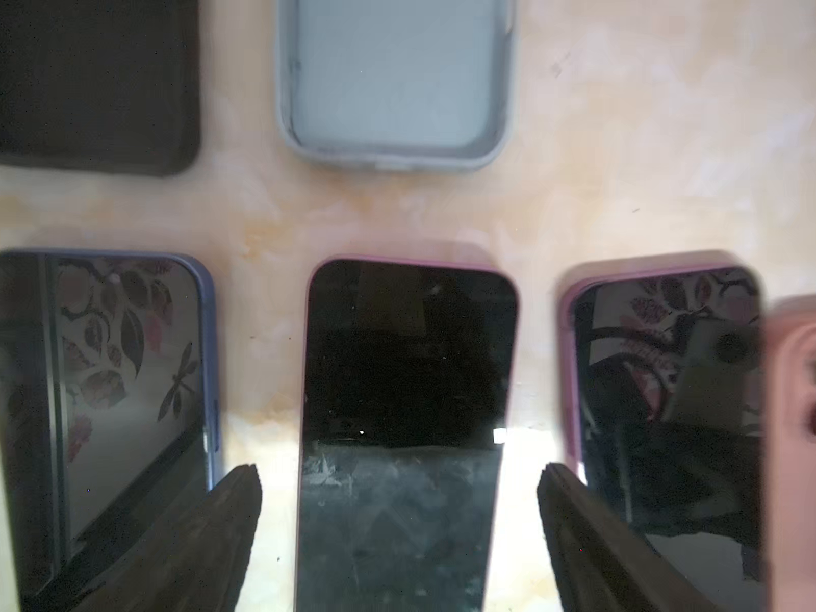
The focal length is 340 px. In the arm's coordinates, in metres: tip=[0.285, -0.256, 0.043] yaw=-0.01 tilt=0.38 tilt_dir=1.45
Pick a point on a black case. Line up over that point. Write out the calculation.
Black case: pixel (70, 81)
Spot straight below the gripper: (390, 440)
Error right in the image ≈ -0.100 m
Error up in the image ≈ 0.111 m
Image right, in the arm's axes = (cos(yaw), sin(yaw)) = (cos(-0.01), sin(-0.01)) = (1.000, -0.010)
Image up, in the arm's axes = (-sin(yaw), cos(yaw)) = (0.010, 1.000)
Move = error right × image right + error up × image up = -0.100 × (1.000, -0.010) + 0.111 × (0.010, 1.000) = (-0.099, 0.112) m
New position = tip + move = (0.285, -0.256) + (-0.099, 0.112) = (0.186, -0.144) m
Length of the move = √((-0.099)² + 0.112²) = 0.149 m
Lined up before moving (within 0.02 m)? 0.149 ≥ 0.02, so no
